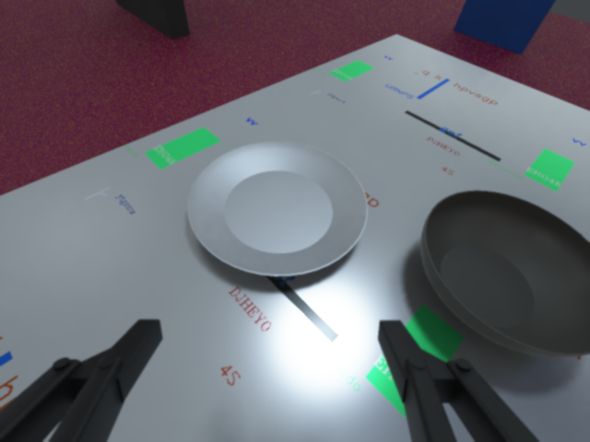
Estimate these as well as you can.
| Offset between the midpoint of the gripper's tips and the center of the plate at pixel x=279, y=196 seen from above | 199 millimeters |
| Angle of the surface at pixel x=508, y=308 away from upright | 90 deg |
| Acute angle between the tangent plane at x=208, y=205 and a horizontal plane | 28 deg |
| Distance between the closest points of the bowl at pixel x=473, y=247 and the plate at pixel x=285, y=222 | 58 millimeters |
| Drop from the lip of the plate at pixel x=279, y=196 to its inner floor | 21 millimeters |
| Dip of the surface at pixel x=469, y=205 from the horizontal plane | 66 deg |
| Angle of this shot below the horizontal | 52 deg |
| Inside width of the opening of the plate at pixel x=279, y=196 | 208 millimeters |
